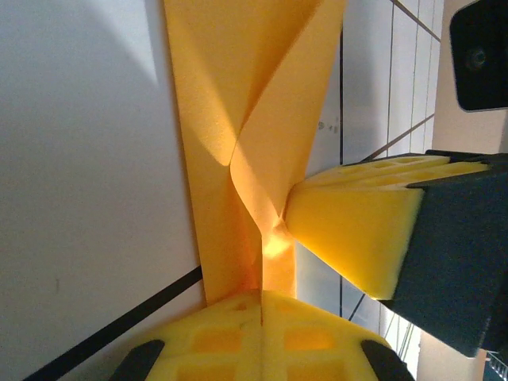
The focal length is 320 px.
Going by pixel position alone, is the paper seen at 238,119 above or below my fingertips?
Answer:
Above.
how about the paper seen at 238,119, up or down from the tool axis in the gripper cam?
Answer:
Up.
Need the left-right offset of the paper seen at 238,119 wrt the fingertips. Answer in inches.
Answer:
Left 0.2 inches.
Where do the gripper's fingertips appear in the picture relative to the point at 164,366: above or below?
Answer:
Above.
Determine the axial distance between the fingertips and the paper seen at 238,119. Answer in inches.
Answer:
~0.7 inches.
